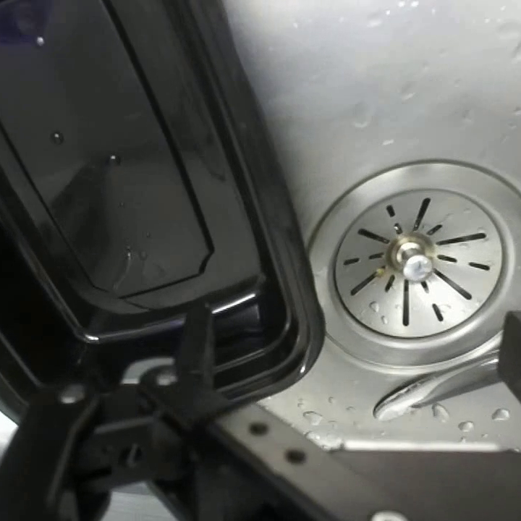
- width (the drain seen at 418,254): 7.9 cm
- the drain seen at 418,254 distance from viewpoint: 25.2 cm
